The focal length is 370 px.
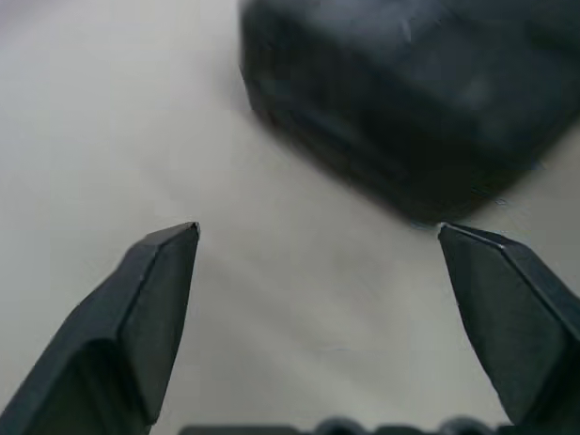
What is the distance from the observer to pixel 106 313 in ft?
0.198

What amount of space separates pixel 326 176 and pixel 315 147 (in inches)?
0.59

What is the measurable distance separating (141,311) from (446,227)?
8.0 cm

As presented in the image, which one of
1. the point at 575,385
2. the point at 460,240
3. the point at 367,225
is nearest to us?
the point at 575,385

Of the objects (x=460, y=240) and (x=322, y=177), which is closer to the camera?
(x=460, y=240)

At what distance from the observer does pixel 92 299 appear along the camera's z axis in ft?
0.208

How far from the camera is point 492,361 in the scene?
0.077 meters

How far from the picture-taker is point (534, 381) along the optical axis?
2.54 inches

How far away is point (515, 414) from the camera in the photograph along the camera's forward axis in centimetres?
6.9

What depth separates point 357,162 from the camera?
15.7 cm

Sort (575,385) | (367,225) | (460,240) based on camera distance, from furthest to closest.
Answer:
1. (367,225)
2. (460,240)
3. (575,385)

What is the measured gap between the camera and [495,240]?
8.0cm

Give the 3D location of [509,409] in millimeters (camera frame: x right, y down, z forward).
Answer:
(43, 38, 71)

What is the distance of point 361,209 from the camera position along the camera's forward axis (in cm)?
16.6

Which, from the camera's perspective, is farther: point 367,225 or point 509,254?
point 367,225

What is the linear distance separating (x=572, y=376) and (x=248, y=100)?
17.7cm

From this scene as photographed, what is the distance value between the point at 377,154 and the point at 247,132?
71mm

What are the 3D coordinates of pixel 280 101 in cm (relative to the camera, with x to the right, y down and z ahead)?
(-0.4, -5.2, 16.6)

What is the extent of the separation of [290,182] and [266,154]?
0.81 inches

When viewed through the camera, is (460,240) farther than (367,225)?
No

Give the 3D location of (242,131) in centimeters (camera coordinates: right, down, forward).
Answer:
(-2.4, -4.4, 18.9)

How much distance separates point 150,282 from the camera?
6.8cm

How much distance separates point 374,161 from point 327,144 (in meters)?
0.023
